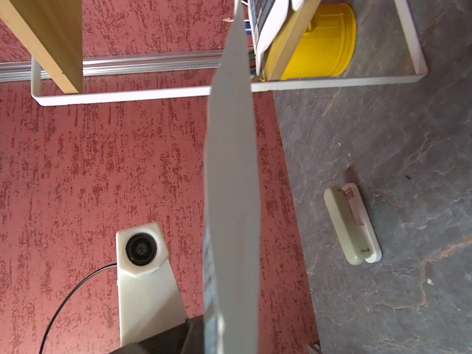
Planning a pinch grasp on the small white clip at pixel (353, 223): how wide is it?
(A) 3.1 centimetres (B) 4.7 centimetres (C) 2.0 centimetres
B

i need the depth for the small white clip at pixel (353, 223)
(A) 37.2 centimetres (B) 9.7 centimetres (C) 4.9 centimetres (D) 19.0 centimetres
A

